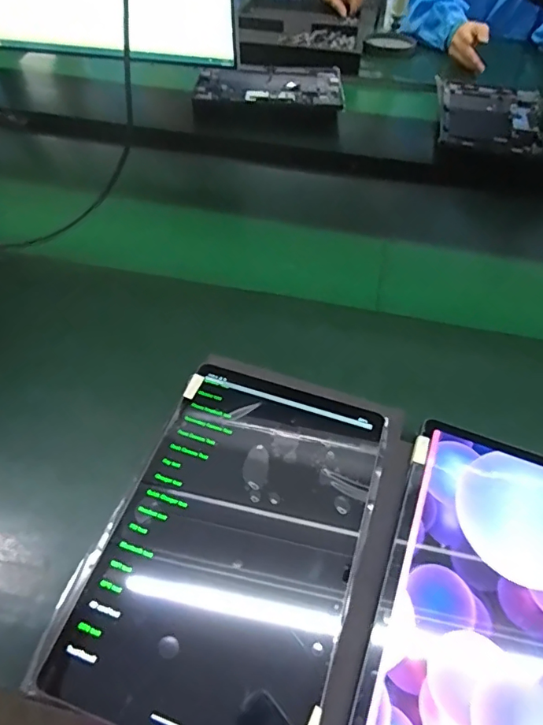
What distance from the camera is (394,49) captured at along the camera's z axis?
1.032 meters

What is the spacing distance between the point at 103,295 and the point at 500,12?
112.5 cm

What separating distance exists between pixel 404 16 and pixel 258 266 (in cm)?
84.5

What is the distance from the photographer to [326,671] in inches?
11.45

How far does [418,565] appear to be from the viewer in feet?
1.076

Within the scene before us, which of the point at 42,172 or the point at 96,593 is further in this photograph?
the point at 42,172

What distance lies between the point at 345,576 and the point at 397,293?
326 millimetres

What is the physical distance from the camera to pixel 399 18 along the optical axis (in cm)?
104.8

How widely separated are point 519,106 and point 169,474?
833 mm

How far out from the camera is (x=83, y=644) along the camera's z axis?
0.295 metres

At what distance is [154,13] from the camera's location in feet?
3.889

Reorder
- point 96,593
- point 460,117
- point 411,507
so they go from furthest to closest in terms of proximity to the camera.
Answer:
point 460,117, point 411,507, point 96,593

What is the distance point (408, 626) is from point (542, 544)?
0.116 meters

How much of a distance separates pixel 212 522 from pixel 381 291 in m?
0.326

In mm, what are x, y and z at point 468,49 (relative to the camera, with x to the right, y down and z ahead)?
(370, -586, 901)

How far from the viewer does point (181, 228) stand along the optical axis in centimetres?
62.5

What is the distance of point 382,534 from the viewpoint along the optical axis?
343mm

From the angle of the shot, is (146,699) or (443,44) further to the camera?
(443,44)

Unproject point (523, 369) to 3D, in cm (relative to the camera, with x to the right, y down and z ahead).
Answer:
(23.9, 0.6, 45.6)

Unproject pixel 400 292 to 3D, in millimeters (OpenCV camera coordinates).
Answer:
(147, -79, 544)

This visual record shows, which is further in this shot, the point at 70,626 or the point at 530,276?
the point at 530,276

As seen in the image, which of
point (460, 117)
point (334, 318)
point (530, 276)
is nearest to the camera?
point (334, 318)

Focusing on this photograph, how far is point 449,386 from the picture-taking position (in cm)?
45.4
